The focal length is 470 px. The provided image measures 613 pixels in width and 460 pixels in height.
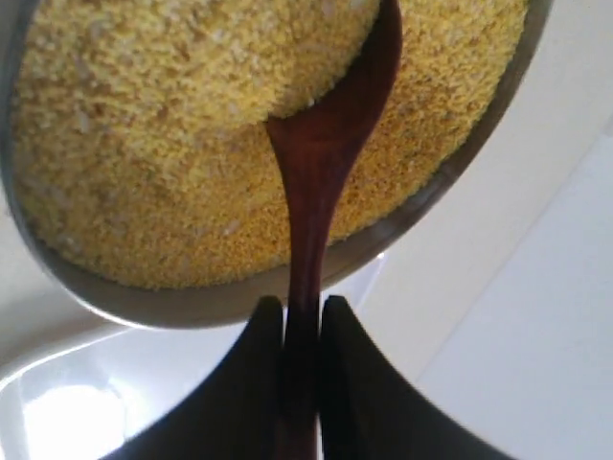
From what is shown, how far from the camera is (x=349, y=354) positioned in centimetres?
9.1

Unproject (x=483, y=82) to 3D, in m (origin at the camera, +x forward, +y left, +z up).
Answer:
(0.156, -0.058, 0.042)

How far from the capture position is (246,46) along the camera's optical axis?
107 mm

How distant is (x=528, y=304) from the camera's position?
0.655 metres

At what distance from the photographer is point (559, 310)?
2.022 feet

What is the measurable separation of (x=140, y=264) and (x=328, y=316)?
0.058 m

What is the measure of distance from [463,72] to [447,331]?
0.522 metres

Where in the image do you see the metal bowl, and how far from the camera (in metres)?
(192, 305), 0.145 metres

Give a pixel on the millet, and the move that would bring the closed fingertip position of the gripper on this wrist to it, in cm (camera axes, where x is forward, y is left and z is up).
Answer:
(162, 144), offset (-0.8, 3.3, 4.8)

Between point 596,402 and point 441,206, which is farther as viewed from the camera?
point 596,402

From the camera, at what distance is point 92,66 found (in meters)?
0.091

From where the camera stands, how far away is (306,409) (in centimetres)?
10.0

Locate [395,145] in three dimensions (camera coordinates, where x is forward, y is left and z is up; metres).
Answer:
(0.165, -0.031, 0.023)

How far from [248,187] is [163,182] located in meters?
0.030

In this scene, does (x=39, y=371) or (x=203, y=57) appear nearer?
(x=203, y=57)

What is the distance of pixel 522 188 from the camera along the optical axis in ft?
1.473

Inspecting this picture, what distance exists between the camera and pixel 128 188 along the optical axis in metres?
0.117

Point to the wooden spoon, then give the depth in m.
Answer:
(326, 162), 0.107 m

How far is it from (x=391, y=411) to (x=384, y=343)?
0.432 metres
